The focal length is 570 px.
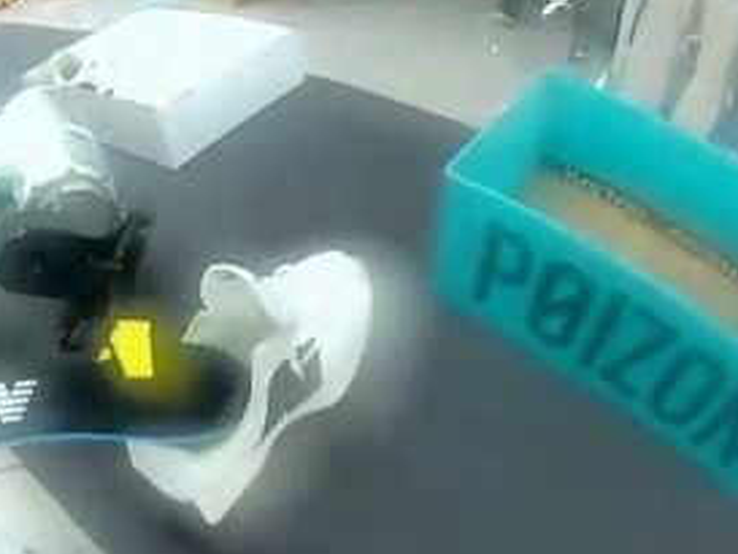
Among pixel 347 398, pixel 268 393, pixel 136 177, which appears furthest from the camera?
pixel 136 177

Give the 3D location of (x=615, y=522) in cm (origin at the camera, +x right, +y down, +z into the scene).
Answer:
(22.5, 19.9, 43.6)

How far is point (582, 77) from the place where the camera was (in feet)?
8.502

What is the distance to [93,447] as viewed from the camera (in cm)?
46.9

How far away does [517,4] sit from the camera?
3.150 m

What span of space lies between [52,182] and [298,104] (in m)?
0.486

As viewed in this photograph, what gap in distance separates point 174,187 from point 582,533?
624 mm

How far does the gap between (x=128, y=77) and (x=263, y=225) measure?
34.4 centimetres

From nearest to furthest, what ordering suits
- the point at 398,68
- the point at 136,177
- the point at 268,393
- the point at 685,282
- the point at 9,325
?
the point at 268,393 → the point at 9,325 → the point at 685,282 → the point at 136,177 → the point at 398,68

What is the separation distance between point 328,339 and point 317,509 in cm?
14.5

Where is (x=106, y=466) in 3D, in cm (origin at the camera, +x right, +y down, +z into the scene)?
(-23.7, 16.6, 45.7)

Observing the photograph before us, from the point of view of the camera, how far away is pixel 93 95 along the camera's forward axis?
2.431ft

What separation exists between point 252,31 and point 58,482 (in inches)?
27.93

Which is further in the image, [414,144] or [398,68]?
[398,68]

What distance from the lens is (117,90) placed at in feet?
2.539

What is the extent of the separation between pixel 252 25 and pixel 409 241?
0.475 m

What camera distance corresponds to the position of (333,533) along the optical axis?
426mm

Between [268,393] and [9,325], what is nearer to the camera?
[268,393]

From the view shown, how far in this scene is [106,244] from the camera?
0.403 meters

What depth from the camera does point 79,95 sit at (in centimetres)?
76.2

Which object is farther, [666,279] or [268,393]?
[666,279]

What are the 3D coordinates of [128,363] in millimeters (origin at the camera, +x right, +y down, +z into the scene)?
(-166, 56, 367)

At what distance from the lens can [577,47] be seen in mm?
2690
